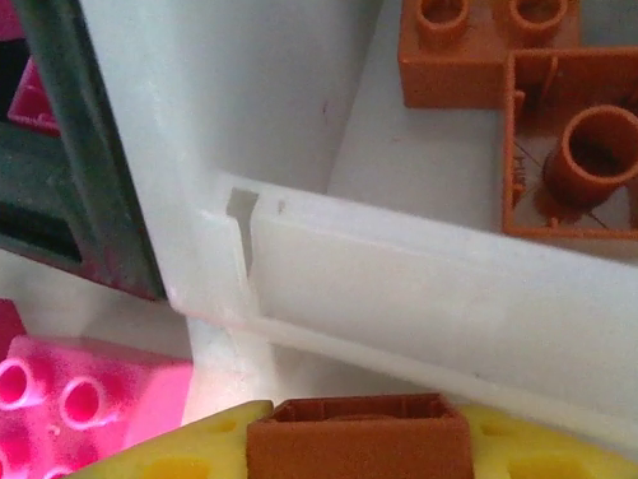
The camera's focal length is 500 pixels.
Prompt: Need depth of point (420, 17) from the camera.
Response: 8.7 cm

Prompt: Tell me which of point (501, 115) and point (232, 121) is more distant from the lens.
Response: Point (501, 115)

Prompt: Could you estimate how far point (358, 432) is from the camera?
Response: 6.6 cm

